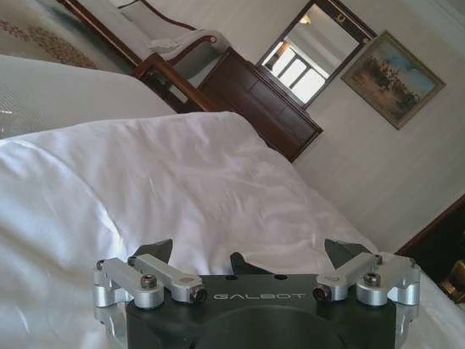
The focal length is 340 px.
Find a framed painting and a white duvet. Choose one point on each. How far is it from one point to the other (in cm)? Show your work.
Framed painting: at (387, 75), depth ≈ 335.2 cm
White duvet: at (58, 200), depth ≈ 29.3 cm
Offset across the image ≈ 197.1 cm
Depth offset = 335.2 - 29.3 = 305.9 cm
Total distance = √(offset across the image² + depth offset²) = √(197.1² + 305.9²) = 363.9 cm
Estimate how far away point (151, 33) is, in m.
3.487
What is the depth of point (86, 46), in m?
3.019
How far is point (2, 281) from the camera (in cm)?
22.3
